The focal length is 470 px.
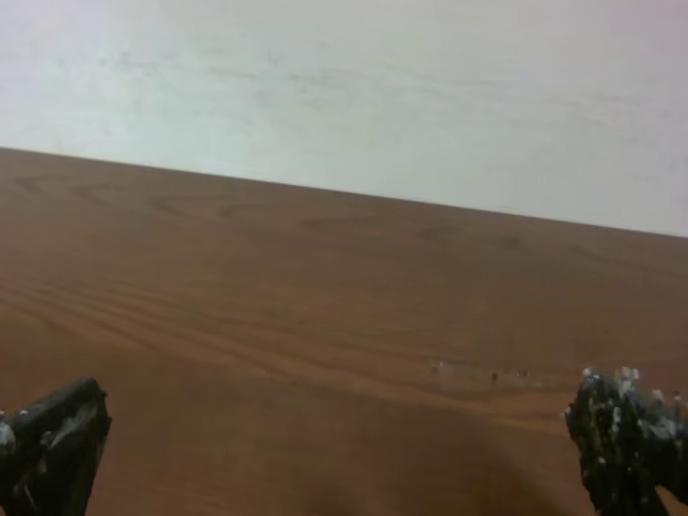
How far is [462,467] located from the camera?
0.28m

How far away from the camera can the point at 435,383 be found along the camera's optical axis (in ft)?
1.11

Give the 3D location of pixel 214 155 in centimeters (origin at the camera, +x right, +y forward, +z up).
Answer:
(-18.1, 64.2, 14.3)

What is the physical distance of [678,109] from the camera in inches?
20.00

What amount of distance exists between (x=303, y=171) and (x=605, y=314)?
1.290 ft

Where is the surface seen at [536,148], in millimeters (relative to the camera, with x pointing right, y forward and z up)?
(228, 556, 130)

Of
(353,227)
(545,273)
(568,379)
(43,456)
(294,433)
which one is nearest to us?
(43,456)

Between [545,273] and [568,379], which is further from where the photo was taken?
[545,273]

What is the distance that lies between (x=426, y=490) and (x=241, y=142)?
49.5 centimetres

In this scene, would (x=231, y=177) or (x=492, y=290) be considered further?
(x=231, y=177)

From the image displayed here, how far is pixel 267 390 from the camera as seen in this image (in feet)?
1.06

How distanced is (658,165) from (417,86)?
0.29 m

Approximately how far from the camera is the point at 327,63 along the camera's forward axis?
553 mm

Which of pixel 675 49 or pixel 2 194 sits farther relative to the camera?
pixel 2 194

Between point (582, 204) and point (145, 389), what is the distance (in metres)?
0.53

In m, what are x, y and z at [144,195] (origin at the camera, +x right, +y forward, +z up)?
(-0.254, 0.581, 0.079)

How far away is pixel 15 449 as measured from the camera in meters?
0.07

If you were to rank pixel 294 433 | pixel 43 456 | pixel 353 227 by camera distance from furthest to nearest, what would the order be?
pixel 353 227 → pixel 294 433 → pixel 43 456

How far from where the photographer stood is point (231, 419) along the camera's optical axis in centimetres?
30.0

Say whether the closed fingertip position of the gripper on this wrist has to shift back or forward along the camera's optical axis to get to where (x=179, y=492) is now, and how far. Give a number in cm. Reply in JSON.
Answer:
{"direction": "forward", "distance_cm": 16.0}

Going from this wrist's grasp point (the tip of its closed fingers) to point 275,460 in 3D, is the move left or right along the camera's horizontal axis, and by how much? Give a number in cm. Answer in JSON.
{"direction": "left", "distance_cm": 3.8}

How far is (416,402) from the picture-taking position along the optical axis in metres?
0.32

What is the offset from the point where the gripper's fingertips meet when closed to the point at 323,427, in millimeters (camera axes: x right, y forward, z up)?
(-10, 204, -75)

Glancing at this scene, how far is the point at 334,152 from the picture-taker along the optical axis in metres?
0.61

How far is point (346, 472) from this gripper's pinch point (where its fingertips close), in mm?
200

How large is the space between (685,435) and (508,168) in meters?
0.54

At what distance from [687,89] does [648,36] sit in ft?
0.24
